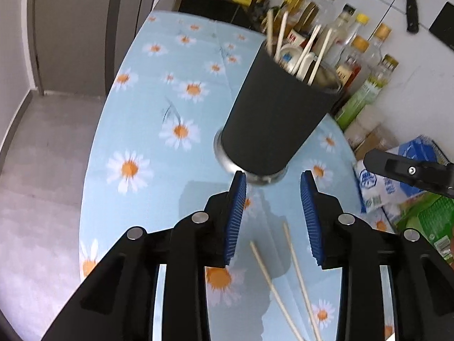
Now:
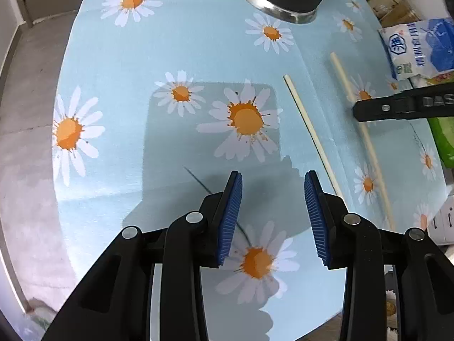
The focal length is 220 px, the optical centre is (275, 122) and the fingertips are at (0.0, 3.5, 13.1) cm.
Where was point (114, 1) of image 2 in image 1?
[116, 165]
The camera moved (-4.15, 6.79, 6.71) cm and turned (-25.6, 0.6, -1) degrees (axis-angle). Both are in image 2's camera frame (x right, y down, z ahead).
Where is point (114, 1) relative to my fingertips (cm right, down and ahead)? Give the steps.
In image 1: (116, 165)
Lens distortion: too large to triangulate
Depth by eye ≈ 14.4 cm
Right of the camera ≈ -15.5 cm
Down from the camera ≈ -11.7 cm
From the fingertips = (right, down, depth) - fingertips = (-15.5, -11.7, 14.4) - (0.0, 3.5, 13.1) = (-15.5, -15.2, 1.3) cm
Between the fingers? no
